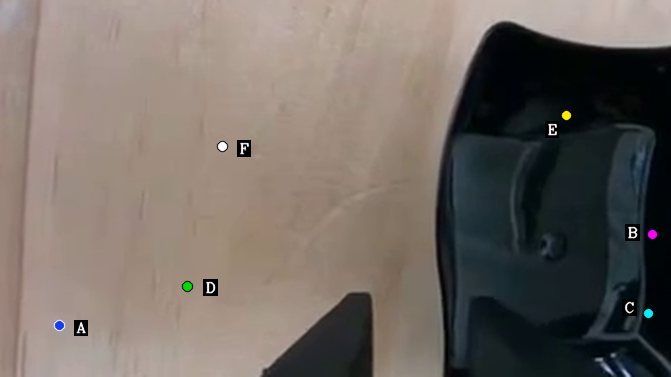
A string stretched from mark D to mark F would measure 2.8 cm.
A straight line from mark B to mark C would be 1.6 cm long.
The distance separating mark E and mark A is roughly 9.8 cm.
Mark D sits 12.2 cm from the camera.
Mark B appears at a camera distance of 11.7 cm.
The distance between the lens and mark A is 11.7 cm.
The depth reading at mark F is 12.0 cm.
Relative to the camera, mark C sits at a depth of 11.7 cm.
